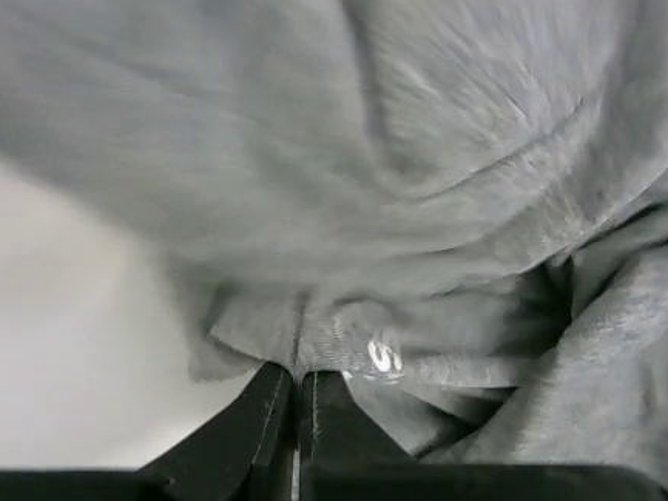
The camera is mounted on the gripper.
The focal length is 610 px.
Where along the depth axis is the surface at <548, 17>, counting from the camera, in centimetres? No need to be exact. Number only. 14
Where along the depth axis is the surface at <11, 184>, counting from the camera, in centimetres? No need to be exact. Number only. 17
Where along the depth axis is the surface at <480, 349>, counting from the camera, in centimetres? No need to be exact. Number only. 18
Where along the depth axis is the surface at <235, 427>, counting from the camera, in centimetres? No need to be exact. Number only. 9
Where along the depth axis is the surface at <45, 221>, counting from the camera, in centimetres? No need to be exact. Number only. 18
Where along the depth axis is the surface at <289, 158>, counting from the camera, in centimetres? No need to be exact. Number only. 16
